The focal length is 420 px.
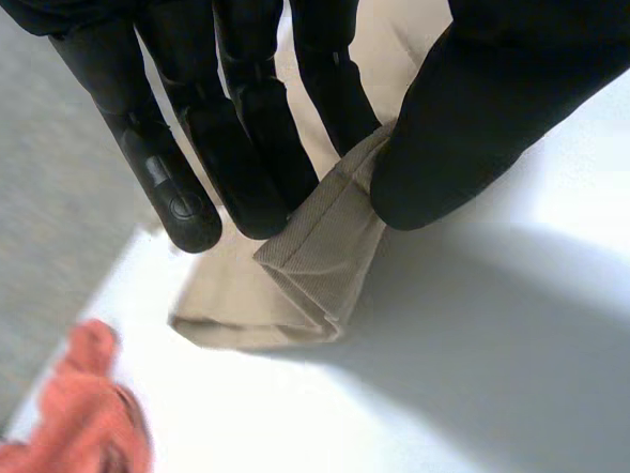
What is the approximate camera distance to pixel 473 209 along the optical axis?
203 millimetres

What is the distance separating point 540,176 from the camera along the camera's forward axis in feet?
0.626

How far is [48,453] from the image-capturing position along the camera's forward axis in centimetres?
27.3

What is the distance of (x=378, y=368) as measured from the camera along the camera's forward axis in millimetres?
187

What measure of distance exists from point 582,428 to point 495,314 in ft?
0.158

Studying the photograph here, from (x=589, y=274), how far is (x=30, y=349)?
0.733 meters

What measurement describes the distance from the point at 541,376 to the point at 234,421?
0.541 ft

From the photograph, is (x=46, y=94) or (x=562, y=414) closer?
(x=562, y=414)

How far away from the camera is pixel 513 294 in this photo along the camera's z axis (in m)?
0.169

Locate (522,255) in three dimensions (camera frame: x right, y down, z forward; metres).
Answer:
(0.087, 0.008, 0.176)

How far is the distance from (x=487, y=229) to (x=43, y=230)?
63.9 centimetres

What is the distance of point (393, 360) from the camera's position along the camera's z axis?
185 mm

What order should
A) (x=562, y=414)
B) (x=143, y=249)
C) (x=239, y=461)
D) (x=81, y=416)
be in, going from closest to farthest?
(x=562, y=414), (x=239, y=461), (x=81, y=416), (x=143, y=249)

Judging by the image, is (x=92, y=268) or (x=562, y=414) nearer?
(x=562, y=414)

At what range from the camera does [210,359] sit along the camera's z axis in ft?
0.964

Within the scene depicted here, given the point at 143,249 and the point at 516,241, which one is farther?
the point at 143,249

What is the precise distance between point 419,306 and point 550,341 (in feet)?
0.178

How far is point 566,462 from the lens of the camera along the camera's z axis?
13.1 centimetres

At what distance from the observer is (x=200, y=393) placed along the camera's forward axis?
0.279m

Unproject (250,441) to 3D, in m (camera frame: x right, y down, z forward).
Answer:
(-0.034, 0.109, 0.219)

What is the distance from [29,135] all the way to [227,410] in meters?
0.546

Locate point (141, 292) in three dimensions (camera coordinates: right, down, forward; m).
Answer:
(-0.201, 0.065, 0.481)

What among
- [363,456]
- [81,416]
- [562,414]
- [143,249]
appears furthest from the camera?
[143,249]
